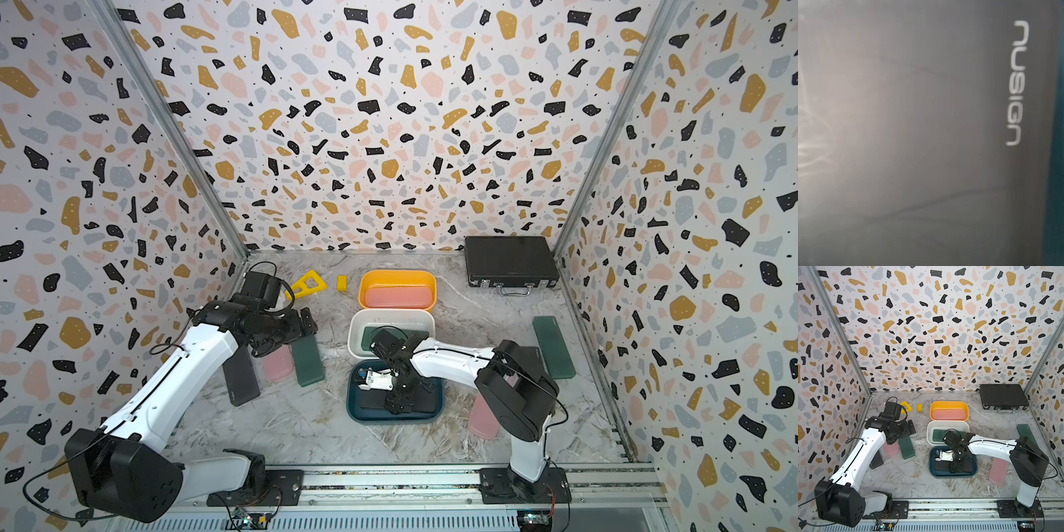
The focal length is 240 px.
What's the range from the camera to the spot at (917, 199)? [mm] Leave out the unit. 62
Judging from the image, how far is the charcoal case at pixel (908, 130) from the spot at (880, 159)? [mm] Leave out the unit. 10
Which sits in front relative to the camera, the spot at (1056, 244) or the spot at (811, 141)? spot at (811, 141)
